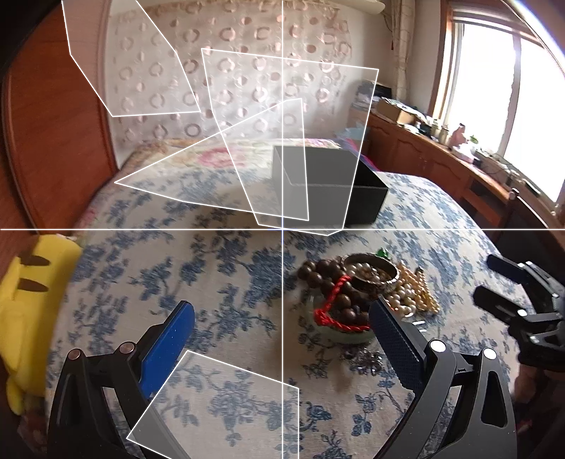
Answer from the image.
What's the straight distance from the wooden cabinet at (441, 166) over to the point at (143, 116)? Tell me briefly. Best guess: 2.498 meters.
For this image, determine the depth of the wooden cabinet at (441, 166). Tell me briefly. 1.100 meters from the camera.
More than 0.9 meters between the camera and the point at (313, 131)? Yes
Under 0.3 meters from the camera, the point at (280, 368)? Yes
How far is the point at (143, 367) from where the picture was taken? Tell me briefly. Maybe 0.054 meters.
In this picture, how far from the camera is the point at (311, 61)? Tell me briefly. I'd say 1.517 meters.
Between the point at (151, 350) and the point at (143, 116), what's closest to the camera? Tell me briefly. the point at (151, 350)
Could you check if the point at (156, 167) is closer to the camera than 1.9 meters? Yes
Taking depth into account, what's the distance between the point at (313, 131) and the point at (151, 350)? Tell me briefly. My estimate is 2.320 meters.
